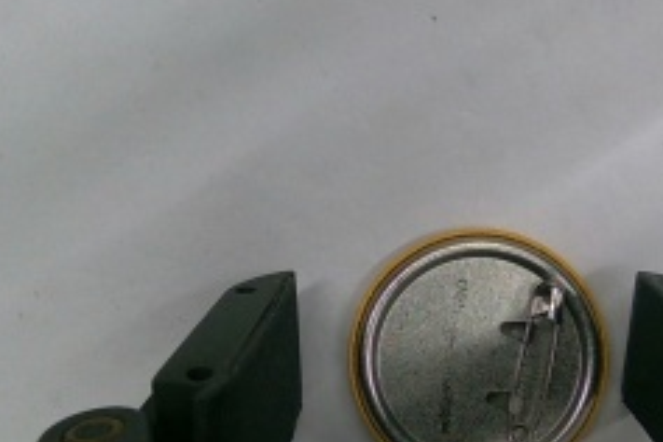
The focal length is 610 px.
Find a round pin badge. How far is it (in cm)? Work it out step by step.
Position in the image: (476, 334)
Endpoints: (351, 358), (605, 358)
Apparent size = 605 - 351 = 254 px
Physical size ≈ 4.4 cm
Distance from the camera = focal length * physical size / apparent size = 610 * 4.4 / 254 = 10.6 cm
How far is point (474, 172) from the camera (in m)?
0.107
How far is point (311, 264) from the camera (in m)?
0.107
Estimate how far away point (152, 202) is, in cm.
10.7
